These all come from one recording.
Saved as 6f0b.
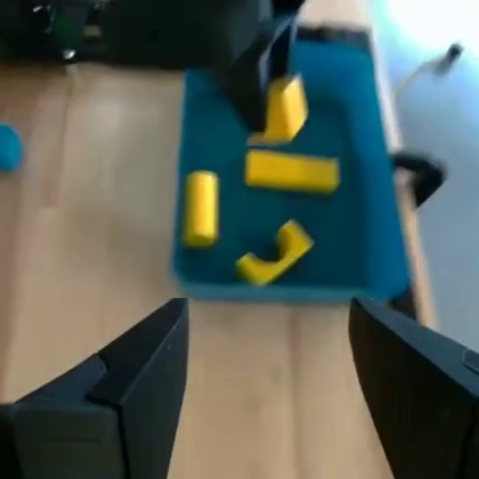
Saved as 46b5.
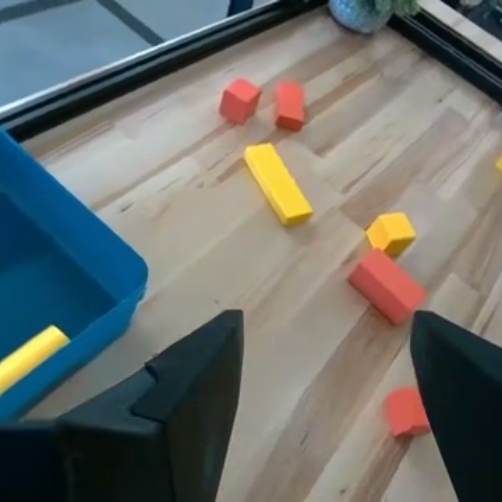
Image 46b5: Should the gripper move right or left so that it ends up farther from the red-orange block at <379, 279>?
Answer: left
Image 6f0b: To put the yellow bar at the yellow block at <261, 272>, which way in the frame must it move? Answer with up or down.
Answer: down
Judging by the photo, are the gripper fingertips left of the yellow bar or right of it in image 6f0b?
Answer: right
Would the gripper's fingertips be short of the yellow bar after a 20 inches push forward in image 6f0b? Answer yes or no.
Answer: no
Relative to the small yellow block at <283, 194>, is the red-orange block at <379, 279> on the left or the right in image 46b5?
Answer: right
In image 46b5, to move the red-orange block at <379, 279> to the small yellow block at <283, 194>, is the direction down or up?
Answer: up
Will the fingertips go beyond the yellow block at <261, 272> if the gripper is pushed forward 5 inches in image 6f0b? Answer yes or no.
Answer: no
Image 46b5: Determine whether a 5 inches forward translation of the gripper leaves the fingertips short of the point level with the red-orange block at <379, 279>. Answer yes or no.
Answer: yes
